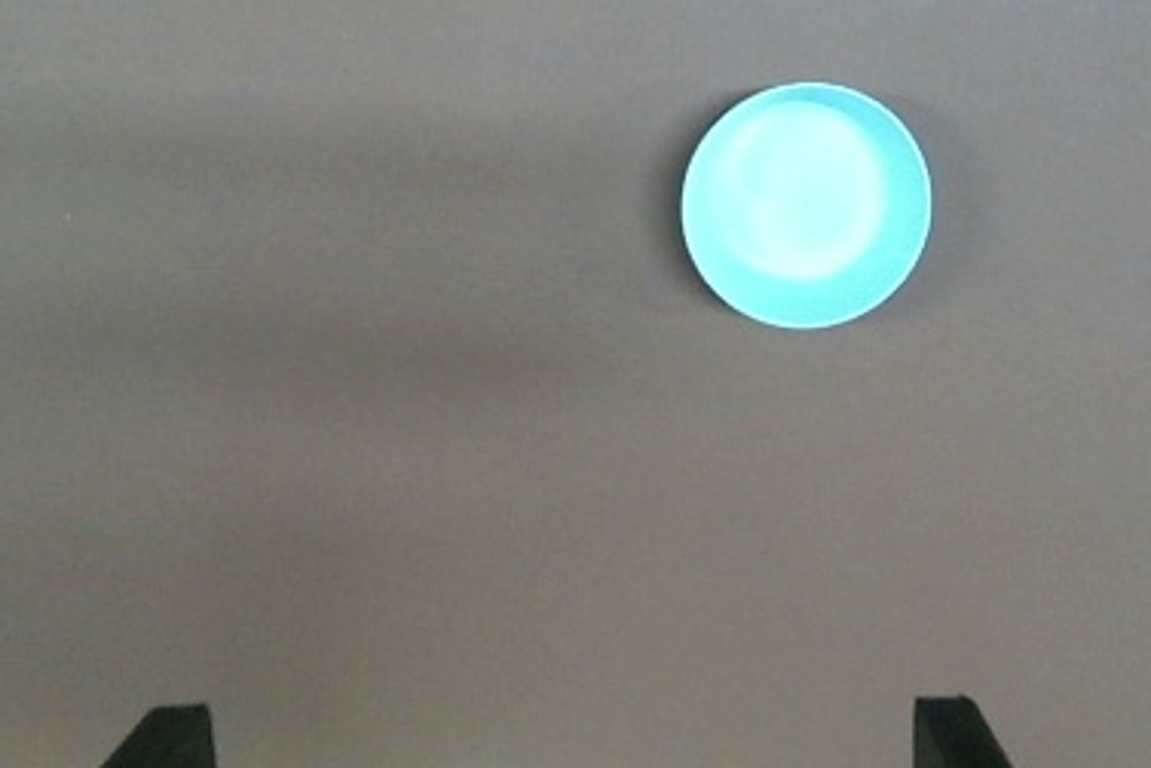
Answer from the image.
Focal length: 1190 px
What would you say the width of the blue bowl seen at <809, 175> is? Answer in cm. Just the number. 12.0
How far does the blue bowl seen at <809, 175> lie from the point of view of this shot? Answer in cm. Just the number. 60.0
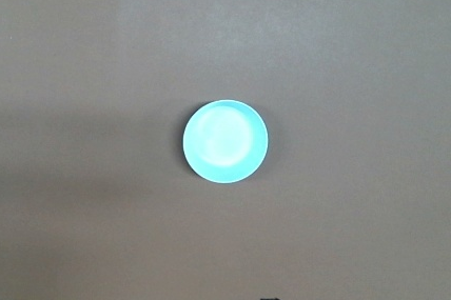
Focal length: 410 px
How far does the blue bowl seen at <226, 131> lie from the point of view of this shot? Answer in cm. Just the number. 60.8
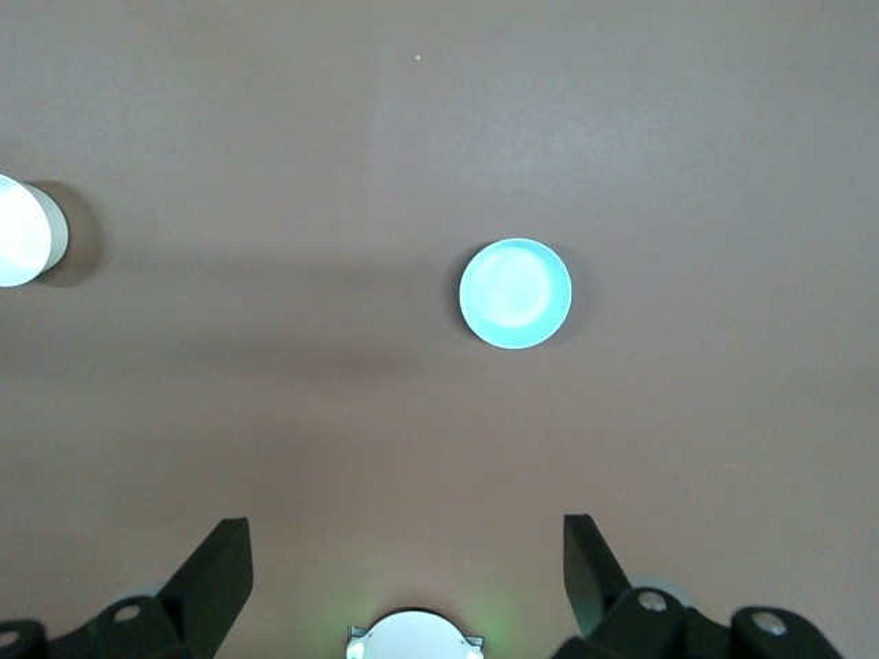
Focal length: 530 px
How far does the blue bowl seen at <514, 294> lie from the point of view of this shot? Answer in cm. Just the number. 60.3
